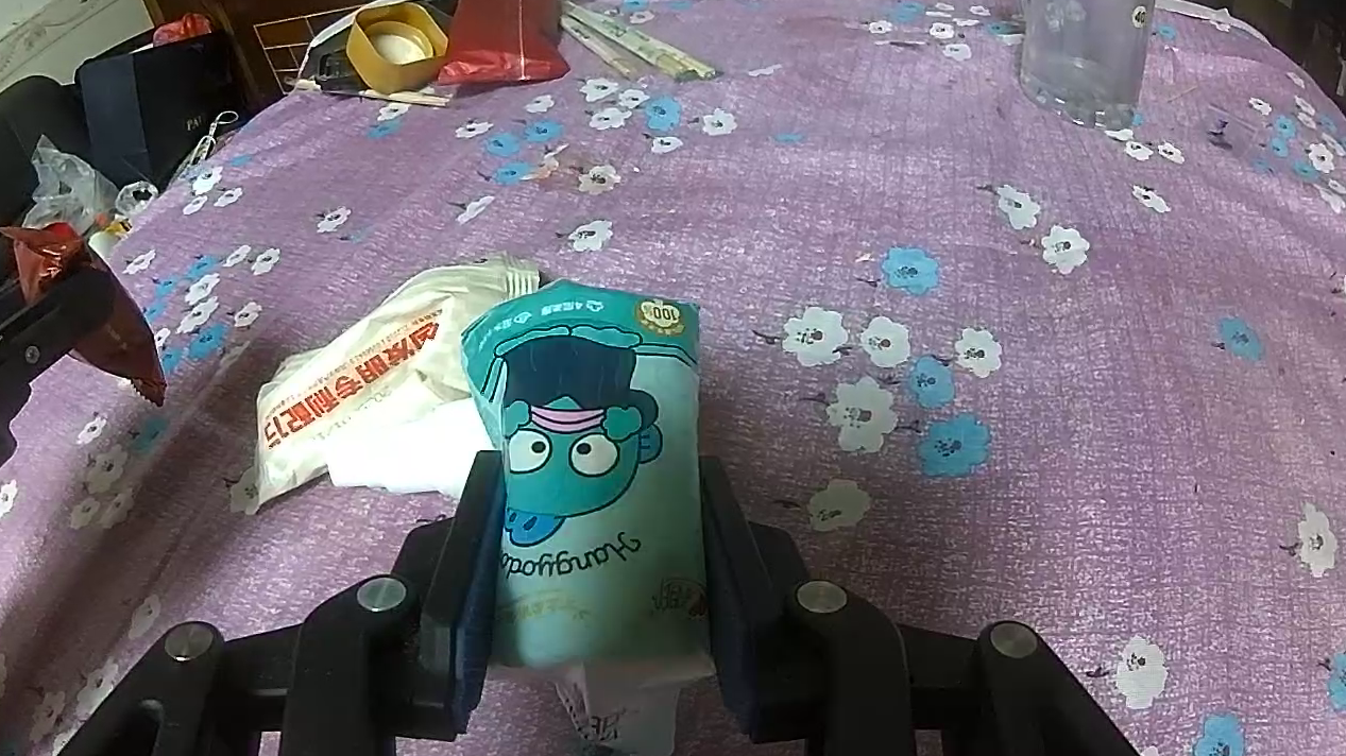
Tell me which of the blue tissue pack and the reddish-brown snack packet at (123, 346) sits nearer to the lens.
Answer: blue tissue pack
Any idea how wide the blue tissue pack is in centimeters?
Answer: 3.2
